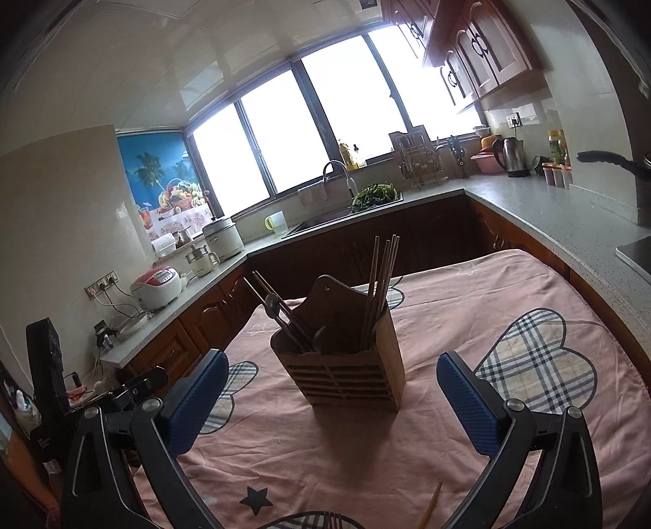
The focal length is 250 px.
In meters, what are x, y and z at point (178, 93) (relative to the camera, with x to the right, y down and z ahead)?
(-1.277, -1.552, 1.356)

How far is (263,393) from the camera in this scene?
0.419 metres

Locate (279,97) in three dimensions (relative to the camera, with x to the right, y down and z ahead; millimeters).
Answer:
(-464, -1642, 1801)

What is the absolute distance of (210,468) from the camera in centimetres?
27.2

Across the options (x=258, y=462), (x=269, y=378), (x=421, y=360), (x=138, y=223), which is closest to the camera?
(x=258, y=462)

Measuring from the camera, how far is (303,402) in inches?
14.70

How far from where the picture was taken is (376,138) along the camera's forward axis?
5.884 feet

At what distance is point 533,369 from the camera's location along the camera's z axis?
240mm

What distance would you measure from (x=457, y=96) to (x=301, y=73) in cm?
132.7

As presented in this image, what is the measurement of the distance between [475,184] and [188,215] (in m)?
2.319

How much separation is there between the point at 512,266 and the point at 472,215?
2.566ft

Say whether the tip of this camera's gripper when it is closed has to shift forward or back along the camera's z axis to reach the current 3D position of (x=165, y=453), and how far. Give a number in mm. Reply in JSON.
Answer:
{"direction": "back", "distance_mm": 86}

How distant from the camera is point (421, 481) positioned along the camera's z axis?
0.625 feet

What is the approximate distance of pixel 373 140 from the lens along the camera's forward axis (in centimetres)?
180.6

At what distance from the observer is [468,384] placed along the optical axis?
0.078 metres

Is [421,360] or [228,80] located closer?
[421,360]

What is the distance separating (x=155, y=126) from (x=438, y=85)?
258.3cm

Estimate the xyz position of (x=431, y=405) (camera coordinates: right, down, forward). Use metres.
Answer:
(0.133, 0.167, 0.284)

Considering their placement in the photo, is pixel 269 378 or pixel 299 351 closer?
pixel 299 351

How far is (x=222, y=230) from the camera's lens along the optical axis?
1719 mm

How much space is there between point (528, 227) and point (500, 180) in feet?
2.459

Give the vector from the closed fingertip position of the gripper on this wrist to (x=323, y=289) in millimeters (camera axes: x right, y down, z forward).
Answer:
(-11, -23, 200)

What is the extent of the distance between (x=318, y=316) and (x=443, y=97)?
6.832 ft

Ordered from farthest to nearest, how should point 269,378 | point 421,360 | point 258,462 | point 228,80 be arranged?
point 228,80, point 269,378, point 421,360, point 258,462

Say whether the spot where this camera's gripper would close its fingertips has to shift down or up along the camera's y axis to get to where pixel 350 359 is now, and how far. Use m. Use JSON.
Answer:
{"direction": "down", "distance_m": 0.056}

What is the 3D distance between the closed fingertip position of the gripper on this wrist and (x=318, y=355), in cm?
17.5

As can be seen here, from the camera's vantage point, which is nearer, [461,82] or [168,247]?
[461,82]
